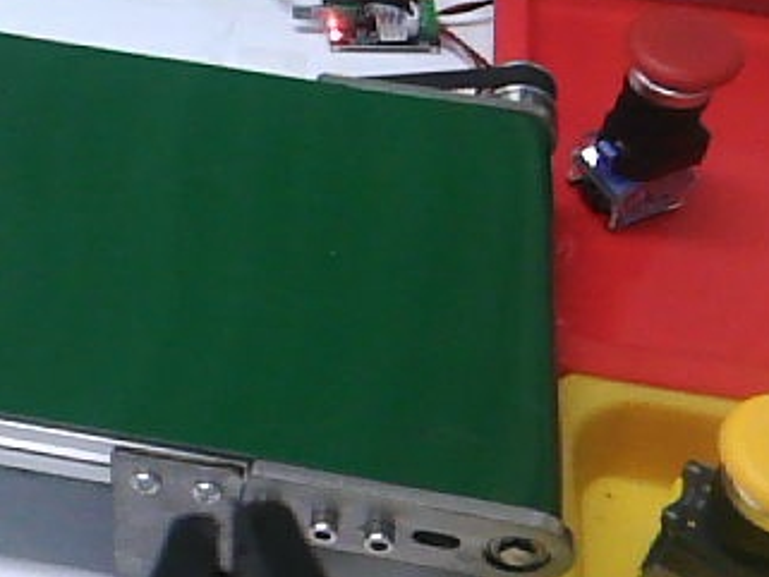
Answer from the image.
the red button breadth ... 36 millimetres
